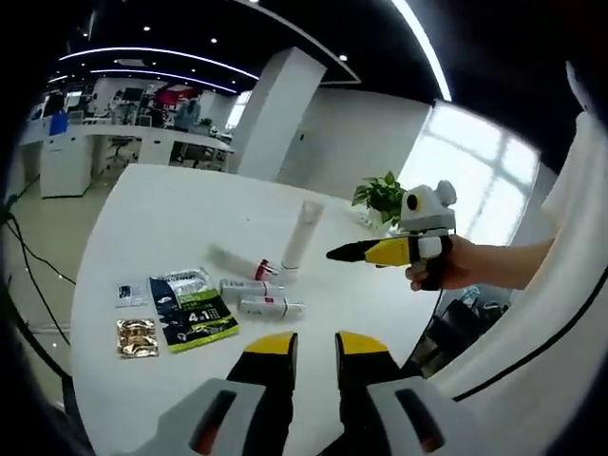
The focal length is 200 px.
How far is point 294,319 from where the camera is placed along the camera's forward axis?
34.7 centimetres

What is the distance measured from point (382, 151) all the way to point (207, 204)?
263.3cm

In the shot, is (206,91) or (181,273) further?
(206,91)

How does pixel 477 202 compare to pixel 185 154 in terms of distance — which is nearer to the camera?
pixel 477 202

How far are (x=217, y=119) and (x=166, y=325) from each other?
256.53 inches

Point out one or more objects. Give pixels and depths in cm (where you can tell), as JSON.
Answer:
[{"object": "bright window", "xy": [470, 166]}, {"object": "round white table", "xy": [142, 218], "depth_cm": 37.5}, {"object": "red cap", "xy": [266, 270], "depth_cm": 39.6}, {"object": "tall white tube", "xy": [302, 237], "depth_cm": 40.2}, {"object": "big white column", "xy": [275, 115], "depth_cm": 240.2}, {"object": "little green plant", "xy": [382, 195], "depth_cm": 109.1}]

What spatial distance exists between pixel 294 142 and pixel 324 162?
3.092ft

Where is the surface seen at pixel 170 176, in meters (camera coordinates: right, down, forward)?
(-0.620, -0.281, 0.678)

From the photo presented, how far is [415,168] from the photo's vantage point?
2292mm

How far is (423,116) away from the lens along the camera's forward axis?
2.101 meters

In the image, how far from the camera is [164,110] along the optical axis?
2540 mm

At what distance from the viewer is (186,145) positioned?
251.8 centimetres

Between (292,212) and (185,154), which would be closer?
(292,212)

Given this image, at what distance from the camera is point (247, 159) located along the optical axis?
2.596 meters

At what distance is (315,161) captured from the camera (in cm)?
328.9

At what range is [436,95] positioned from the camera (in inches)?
74.76

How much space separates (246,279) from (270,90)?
2.760 meters

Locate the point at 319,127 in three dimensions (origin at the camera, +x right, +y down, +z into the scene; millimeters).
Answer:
(119, -2036, 3212)
